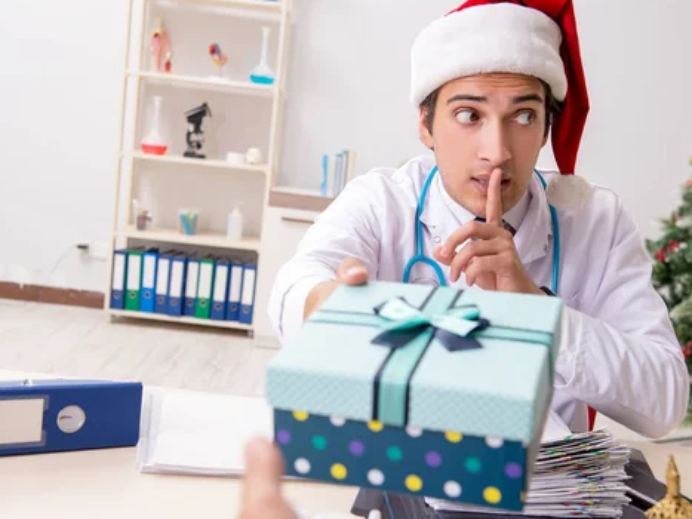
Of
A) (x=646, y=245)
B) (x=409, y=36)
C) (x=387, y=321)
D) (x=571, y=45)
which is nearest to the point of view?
(x=387, y=321)

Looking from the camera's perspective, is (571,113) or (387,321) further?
(571,113)

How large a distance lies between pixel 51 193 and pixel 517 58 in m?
3.96

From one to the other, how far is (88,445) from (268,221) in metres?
3.11

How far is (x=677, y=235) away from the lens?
10.6ft

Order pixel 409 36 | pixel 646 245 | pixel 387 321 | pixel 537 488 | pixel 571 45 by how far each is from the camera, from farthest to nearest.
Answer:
pixel 409 36
pixel 646 245
pixel 571 45
pixel 537 488
pixel 387 321

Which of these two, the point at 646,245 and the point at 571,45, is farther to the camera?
the point at 646,245

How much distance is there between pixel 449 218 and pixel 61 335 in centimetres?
303

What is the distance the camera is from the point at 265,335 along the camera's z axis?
168 inches

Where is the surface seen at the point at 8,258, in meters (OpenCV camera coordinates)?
(-1.88, 0.00, 4.68)

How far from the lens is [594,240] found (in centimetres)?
145

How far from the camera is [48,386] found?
1070mm

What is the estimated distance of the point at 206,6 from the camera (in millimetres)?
4399

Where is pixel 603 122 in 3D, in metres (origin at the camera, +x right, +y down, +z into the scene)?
(1.36, -0.73, 4.38)

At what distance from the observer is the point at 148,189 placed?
183 inches

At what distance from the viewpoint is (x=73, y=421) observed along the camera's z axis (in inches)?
43.6

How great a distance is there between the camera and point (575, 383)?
104 centimetres

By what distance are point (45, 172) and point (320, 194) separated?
161 cm

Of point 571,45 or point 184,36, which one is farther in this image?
point 184,36

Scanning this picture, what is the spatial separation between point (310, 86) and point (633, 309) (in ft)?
11.0

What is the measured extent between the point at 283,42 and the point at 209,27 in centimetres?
50

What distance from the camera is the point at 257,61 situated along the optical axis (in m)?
4.47

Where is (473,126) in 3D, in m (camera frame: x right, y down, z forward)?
(0.18, -0.19, 1.19)
